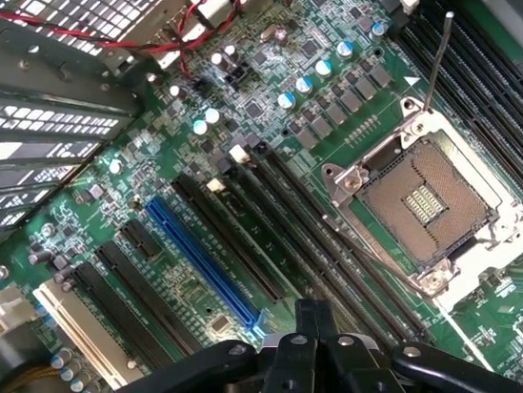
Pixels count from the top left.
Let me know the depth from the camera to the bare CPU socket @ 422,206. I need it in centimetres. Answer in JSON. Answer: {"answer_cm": 20.8}
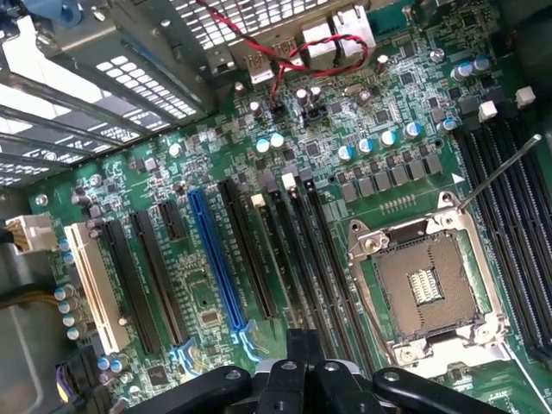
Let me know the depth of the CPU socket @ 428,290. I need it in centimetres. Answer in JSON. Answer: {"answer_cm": 20.6}
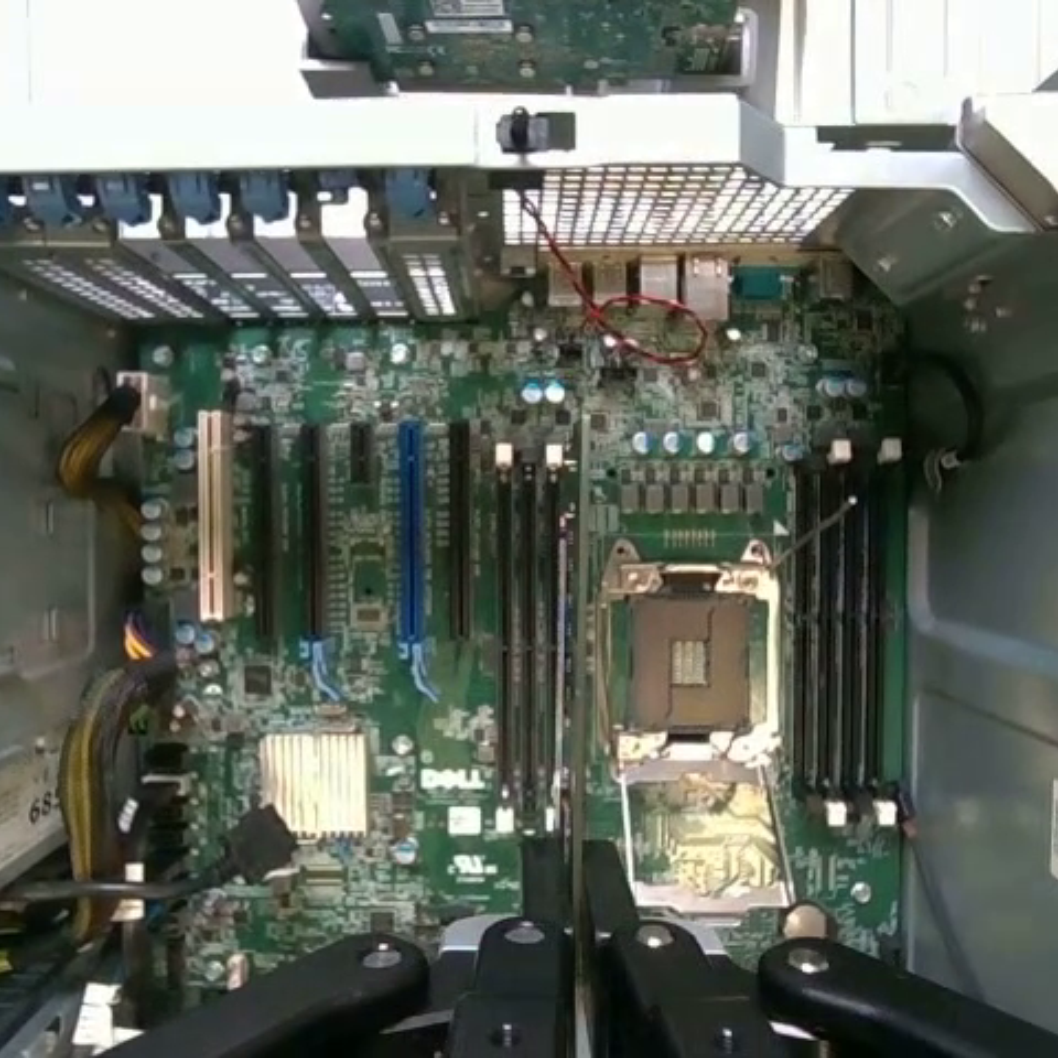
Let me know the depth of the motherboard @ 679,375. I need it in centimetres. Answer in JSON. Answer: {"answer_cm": 36.4}
